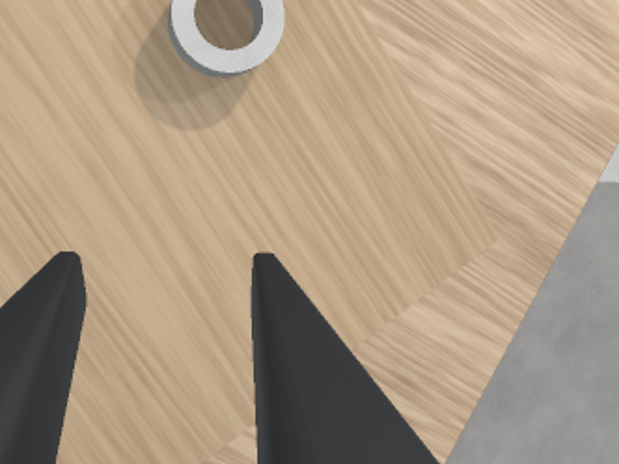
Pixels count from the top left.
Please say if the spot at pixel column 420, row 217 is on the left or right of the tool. Right.
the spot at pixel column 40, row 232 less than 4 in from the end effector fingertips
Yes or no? No.
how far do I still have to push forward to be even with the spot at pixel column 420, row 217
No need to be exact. 16 cm.
